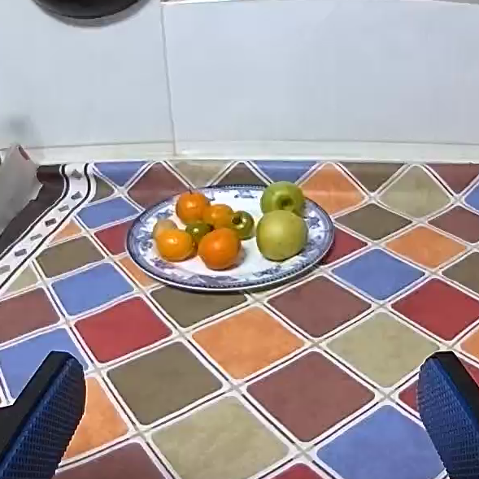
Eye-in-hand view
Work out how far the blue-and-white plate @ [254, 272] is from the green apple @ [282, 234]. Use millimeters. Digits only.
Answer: 44
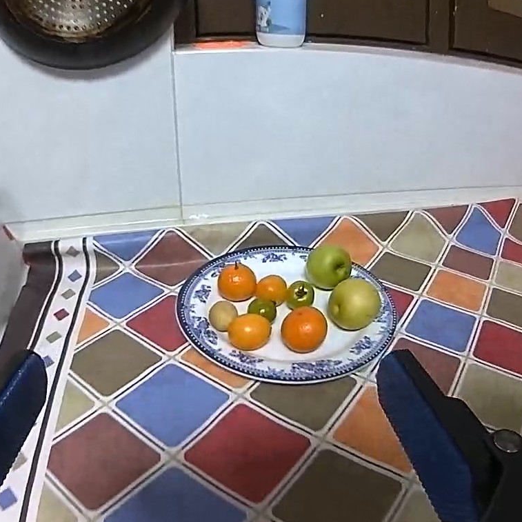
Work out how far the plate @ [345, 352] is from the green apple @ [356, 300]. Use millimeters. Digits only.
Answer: 50
